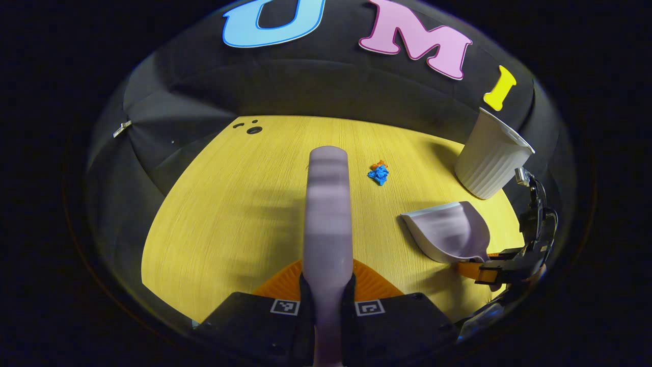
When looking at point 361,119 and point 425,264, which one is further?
point 361,119

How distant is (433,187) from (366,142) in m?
0.244

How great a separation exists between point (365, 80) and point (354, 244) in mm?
515

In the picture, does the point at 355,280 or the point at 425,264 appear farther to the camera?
the point at 425,264

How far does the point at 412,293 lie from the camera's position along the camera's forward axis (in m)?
0.063

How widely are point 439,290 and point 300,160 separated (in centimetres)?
44.3

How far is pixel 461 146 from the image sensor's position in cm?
57.1

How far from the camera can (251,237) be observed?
0.791ft

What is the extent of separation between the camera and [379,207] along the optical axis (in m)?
0.308

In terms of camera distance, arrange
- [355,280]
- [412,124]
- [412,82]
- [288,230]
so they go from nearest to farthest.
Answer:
[355,280]
[288,230]
[412,82]
[412,124]

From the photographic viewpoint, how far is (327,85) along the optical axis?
0.432 m

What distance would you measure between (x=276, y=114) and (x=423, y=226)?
24.72 inches

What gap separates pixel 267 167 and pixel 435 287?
451 millimetres

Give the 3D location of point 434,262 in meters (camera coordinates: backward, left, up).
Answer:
(-0.222, -0.202, -0.160)

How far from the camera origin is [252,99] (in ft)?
1.568

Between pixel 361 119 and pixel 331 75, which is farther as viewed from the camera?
pixel 361 119

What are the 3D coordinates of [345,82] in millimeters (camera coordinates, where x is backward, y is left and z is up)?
(-417, -63, 376)

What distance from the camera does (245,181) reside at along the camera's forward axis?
32.5 cm

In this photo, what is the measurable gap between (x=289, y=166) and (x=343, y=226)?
285 mm

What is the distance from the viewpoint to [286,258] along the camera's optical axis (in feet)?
0.733

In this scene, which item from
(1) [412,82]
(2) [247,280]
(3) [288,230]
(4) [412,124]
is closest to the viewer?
(2) [247,280]

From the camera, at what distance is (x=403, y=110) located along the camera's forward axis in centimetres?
48.7

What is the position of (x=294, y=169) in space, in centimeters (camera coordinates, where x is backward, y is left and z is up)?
(-36.2, 7.2, 4.4)
